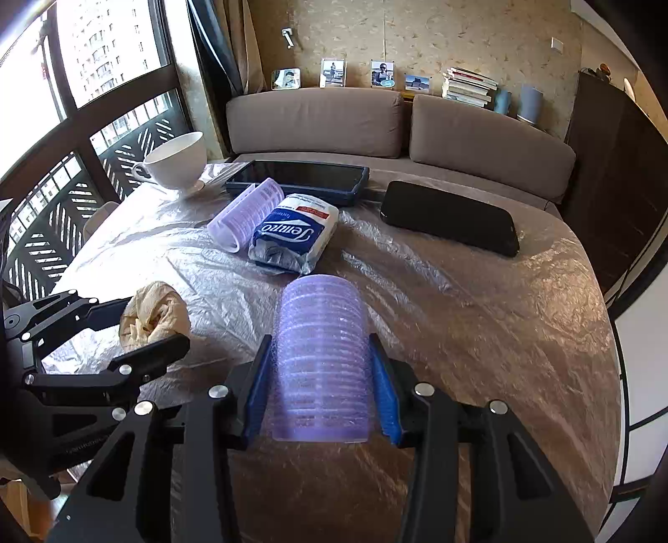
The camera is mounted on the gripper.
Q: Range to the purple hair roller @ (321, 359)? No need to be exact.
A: The camera sees the purple hair roller @ (321, 359) at a depth of 91 mm.
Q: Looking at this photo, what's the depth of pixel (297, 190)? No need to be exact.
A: The range from the camera to pixel (297, 190) is 240 mm.
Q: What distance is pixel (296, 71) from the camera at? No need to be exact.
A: The z-distance from the camera to pixel (296, 71) is 1018 mm.
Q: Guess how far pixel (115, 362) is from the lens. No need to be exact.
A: The camera depth at pixel (115, 362) is 94 mm.
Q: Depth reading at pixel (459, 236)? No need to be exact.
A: The photo places pixel (459, 236) at a depth of 202 mm.
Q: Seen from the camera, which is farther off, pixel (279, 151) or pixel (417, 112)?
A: Looking at pixel (279, 151) and pixel (417, 112), the one further back is pixel (279, 151).
